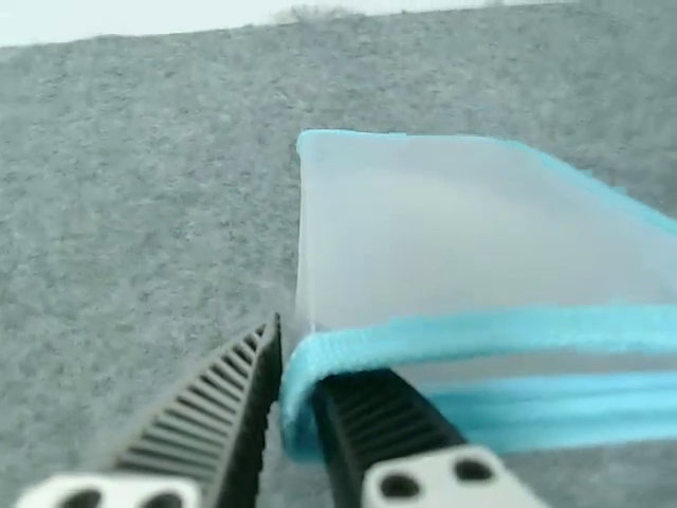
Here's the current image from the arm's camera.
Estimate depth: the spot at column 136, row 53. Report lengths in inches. Somewhere near 13.2 inches.
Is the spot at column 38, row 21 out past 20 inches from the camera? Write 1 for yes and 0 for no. 0
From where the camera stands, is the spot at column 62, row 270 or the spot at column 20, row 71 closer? It's the spot at column 62, row 270.
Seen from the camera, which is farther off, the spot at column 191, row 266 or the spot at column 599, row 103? I'd go with the spot at column 599, row 103.
